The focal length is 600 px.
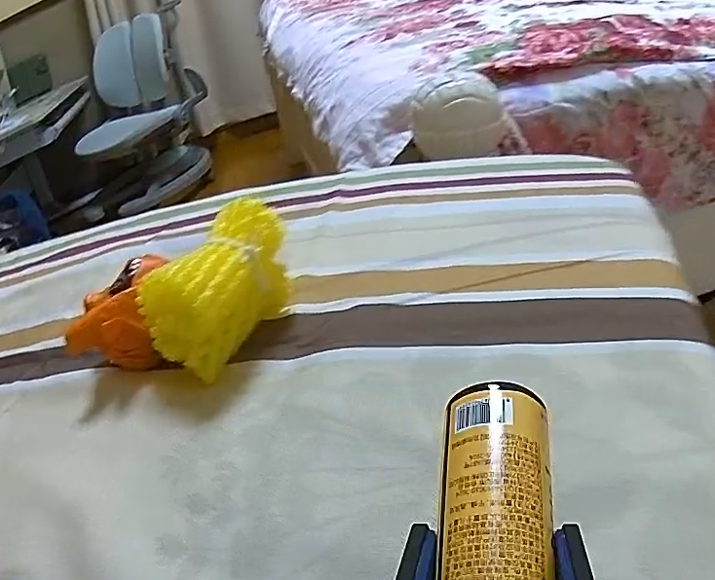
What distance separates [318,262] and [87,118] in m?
2.730

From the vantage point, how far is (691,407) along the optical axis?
181 millimetres

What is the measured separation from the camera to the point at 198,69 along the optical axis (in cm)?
273.1

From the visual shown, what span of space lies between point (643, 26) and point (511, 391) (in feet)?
2.626

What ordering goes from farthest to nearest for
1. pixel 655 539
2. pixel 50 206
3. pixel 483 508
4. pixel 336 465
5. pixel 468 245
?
pixel 50 206 > pixel 468 245 > pixel 336 465 > pixel 655 539 > pixel 483 508

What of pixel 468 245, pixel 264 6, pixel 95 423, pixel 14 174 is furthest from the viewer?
pixel 14 174

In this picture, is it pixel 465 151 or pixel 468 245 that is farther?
pixel 465 151

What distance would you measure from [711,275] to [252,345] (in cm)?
81.0

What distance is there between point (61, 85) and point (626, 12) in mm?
2664

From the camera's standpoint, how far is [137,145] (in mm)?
2226

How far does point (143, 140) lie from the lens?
2250mm

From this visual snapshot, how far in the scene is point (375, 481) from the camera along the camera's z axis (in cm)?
18.6

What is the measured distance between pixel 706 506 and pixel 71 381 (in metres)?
0.286

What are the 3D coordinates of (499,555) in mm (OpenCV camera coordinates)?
(24, 47, 97)

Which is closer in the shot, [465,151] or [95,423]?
[95,423]

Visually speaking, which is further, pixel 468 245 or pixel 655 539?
pixel 468 245

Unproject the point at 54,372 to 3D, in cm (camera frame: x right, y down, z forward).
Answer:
(-16.7, 3.6, 29.6)

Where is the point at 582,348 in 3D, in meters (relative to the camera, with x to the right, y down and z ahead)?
(0.085, 0.022, 0.217)

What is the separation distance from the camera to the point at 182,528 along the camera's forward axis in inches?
7.36

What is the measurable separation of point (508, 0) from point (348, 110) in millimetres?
596

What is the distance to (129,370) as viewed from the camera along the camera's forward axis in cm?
27.5

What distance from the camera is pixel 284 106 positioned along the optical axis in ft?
7.111

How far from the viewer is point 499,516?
103mm
